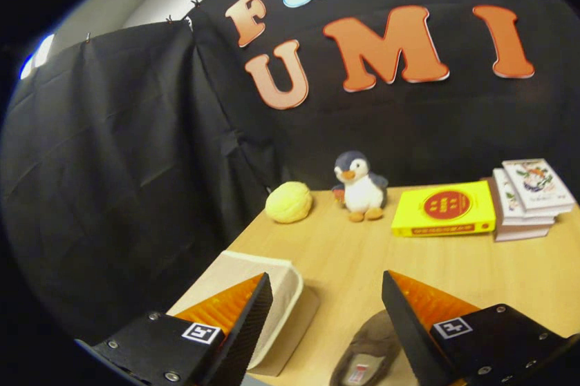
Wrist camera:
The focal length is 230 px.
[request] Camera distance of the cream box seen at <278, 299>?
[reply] 31.0 cm
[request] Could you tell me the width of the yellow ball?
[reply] 18.2 cm
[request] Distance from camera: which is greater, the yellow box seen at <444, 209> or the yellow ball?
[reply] the yellow ball
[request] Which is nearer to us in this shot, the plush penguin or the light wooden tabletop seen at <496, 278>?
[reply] the light wooden tabletop
